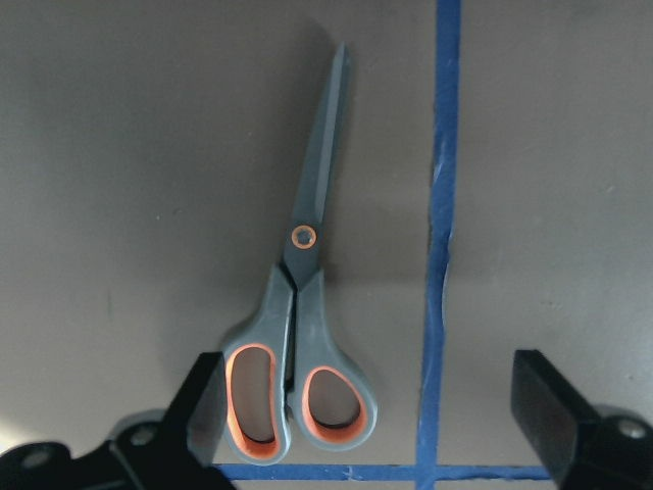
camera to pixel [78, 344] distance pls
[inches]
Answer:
9.0in.
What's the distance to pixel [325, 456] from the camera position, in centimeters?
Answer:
24.4cm.
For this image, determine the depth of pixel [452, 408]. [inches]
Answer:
9.3in.
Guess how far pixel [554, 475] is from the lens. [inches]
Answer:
4.4in.
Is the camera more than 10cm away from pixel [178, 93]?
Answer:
Yes.
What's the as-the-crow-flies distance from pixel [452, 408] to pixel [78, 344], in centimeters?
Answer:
18.5cm.
